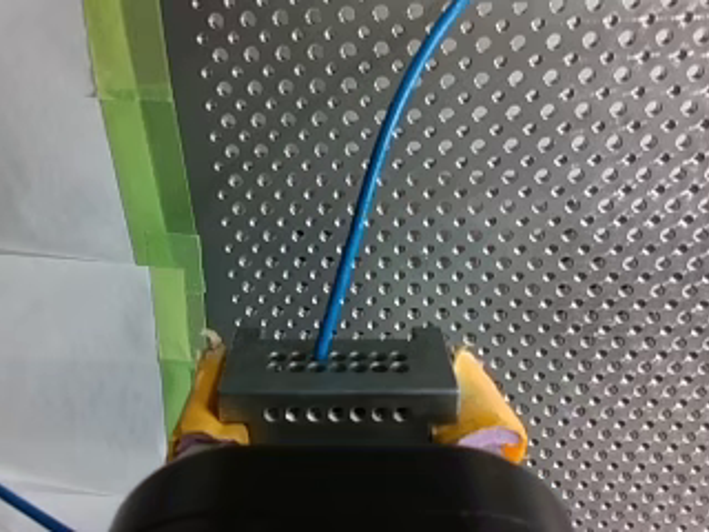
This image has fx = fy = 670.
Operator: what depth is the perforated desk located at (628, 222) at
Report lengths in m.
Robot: Maybe 0.438 metres.
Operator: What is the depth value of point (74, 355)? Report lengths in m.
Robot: The depth is 0.535 metres.
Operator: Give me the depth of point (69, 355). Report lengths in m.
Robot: Maybe 0.535 metres.
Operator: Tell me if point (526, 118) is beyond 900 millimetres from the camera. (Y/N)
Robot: N
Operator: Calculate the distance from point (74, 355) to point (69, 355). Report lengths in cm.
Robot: That's roughly 0.4 centimetres.
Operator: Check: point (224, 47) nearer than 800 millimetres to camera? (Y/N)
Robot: Y
